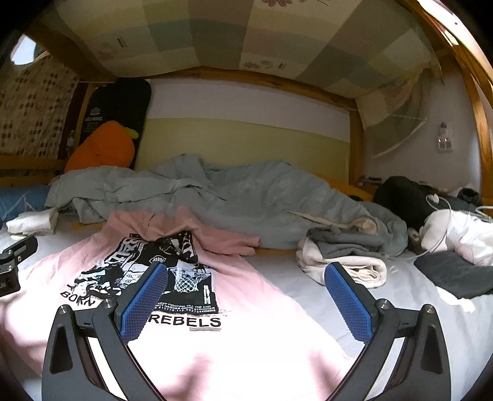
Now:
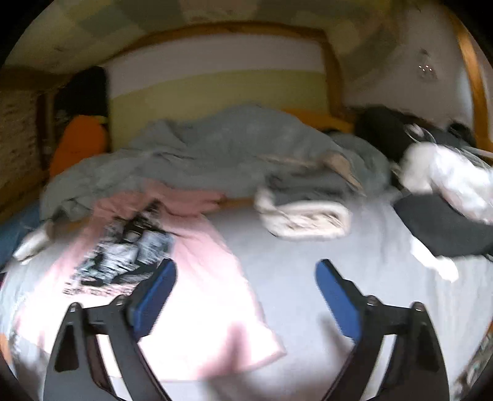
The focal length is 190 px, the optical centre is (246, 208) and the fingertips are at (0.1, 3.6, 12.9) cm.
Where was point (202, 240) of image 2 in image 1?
[250, 279]
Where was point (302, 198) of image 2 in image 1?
[350, 253]
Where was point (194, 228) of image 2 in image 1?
[235, 266]
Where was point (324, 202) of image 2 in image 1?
[368, 257]
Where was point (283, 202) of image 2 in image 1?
[332, 255]
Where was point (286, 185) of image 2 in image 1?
[337, 239]
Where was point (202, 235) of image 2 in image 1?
[249, 274]
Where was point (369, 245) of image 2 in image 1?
[403, 295]
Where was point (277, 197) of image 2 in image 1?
[326, 250]
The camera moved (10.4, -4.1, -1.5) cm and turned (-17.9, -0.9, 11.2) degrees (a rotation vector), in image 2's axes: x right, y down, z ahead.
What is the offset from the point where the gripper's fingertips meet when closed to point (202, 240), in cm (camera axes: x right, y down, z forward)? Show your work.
Same point in image 1: (250, 279)
Lens distortion: small
Corrected for the turn = (250, 279) rotated by (17.9, 0.9, -11.2) degrees = (260, 215)
Parallax in x = 260 - 202 = 58 px
Pixels from centre = 260 - 246 = 14 px
Depth = (focal length * move right - pixels from centre * move ahead) / parallax = (190 * 10.4 - 14 * (-1.5)) / 58 = (1976 - (-21)) / 58 = 1997 / 58 = 34.4 cm
Right of the camera ~ -8.1 cm
Down from the camera ~ 6.0 cm
From the fingertips = (right, down, depth) - fingertips = (-8.1, 6.0, 34.4) - (0.1, 3.6, 12.9) = (-8.2, 2.4, 21.5) cm
Would closing now pinch that exact spot? no
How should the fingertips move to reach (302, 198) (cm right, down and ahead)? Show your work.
Same point in image 1: (350, 253)
Lens distortion: too large to triangulate
Depth by eye ~ 33.9 cm
Right of the camera ~ 10.3 cm
Down from the camera ~ -1.7 cm
From the fingertips = (right, down, depth) - fingertips = (10.3, -1.7, 33.9) - (0.1, 3.6, 12.9) = (10.2, -5.3, 21.0) cm
Would closing now pinch that exact spot? no
